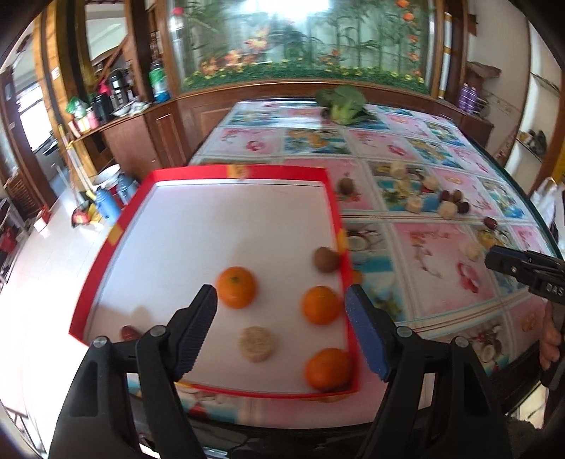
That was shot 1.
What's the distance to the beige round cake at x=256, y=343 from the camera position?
14.4 centimeters
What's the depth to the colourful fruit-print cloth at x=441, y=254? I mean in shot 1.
20.9 centimeters
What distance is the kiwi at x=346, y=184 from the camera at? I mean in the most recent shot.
27.8 centimeters
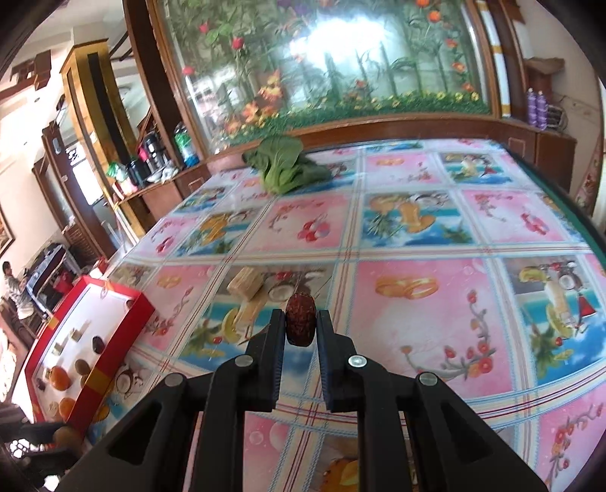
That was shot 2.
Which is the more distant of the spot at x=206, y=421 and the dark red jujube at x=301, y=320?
the dark red jujube at x=301, y=320
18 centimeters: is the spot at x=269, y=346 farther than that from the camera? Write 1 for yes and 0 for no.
0
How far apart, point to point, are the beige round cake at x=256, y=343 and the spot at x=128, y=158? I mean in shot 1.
168.1 centimeters
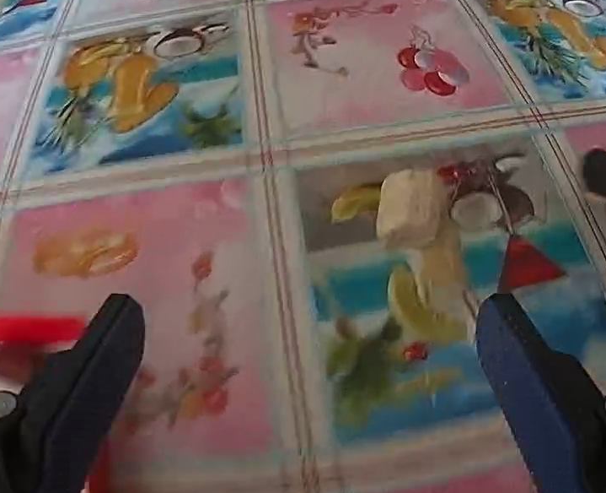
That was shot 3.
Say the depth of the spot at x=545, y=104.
25.8 centimeters
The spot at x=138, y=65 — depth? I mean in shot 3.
29.6 centimeters
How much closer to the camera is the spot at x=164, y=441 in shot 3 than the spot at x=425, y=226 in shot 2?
4.7 centimeters
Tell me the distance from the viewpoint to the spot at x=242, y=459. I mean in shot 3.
17.7 centimeters
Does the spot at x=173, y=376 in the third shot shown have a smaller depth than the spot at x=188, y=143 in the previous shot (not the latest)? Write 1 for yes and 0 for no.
1
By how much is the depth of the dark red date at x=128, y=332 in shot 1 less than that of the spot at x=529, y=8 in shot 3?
17.0 centimeters
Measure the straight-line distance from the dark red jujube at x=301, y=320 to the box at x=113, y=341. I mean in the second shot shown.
22.0 centimeters
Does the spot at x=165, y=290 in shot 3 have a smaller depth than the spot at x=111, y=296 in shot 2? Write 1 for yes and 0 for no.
1
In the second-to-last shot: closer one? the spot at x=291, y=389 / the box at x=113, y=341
the spot at x=291, y=389
